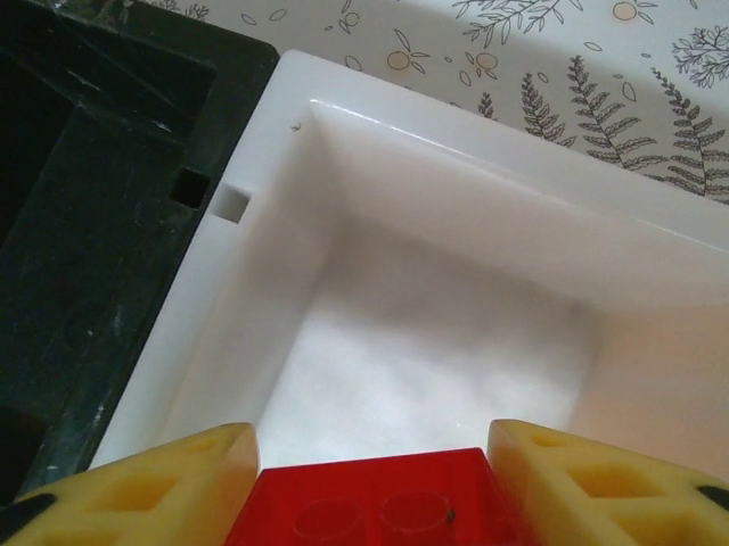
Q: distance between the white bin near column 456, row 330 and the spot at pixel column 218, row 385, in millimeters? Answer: Approximately 86 mm.
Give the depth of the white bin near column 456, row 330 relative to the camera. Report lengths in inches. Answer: Close to 6.1 in.
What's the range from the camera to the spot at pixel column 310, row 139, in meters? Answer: Close to 0.090 m.
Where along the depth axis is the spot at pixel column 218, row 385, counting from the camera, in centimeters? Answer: Looks like 10.0 cm.
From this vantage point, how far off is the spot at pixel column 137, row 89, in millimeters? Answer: Close to 125 mm.
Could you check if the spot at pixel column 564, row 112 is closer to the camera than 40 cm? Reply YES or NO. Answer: YES
